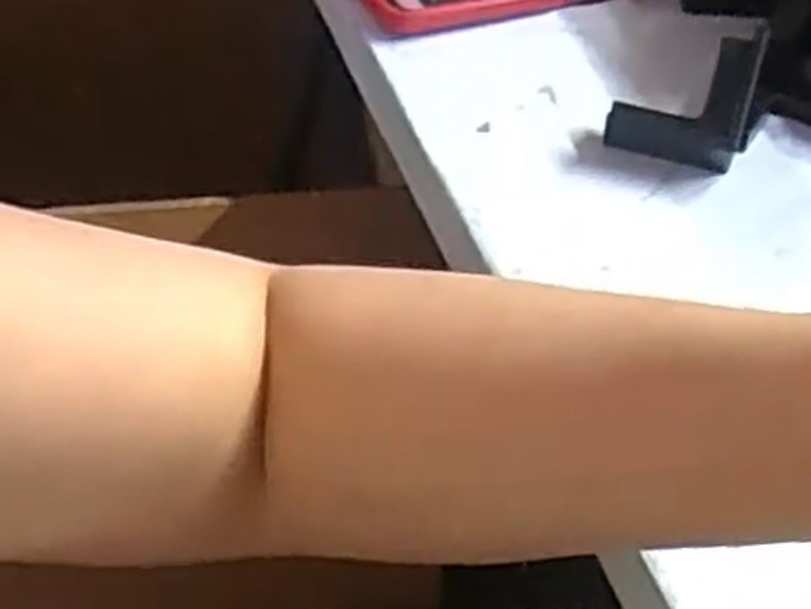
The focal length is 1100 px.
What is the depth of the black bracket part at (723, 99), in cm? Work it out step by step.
Opposite edges: (606, 115), (759, 115)
True span ~ 6.5 cm
Apparent span = 759 - 606 = 153 px
Depth = focal length * true span / apparent span = 1100 * 6.5 / 153 = 46.7 cm
